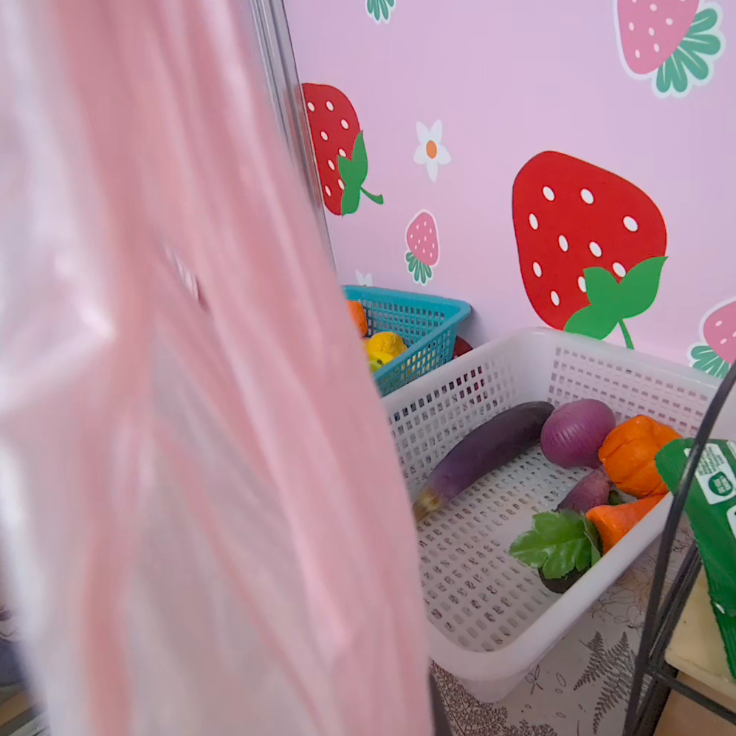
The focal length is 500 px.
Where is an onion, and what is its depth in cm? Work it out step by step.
Location: (576, 427)
Endpoints: (546, 420), (602, 443)
Apparent span = sqrt((602 - 546)^2 + (443 - 420)^2) = 61 px
Real span ≈ 5.6 cm
Depth = focal length * real span / apparent span = 500 * 5.6 / 61 = 45.9 cm
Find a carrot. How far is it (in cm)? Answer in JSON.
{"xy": [616, 514], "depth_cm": 37.4}
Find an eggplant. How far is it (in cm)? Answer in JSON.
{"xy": [508, 434], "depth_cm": 52.0}
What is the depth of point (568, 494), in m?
0.446
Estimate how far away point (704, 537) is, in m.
0.205
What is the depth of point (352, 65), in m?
0.647
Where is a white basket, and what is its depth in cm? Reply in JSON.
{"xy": [498, 618], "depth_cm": 38.9}
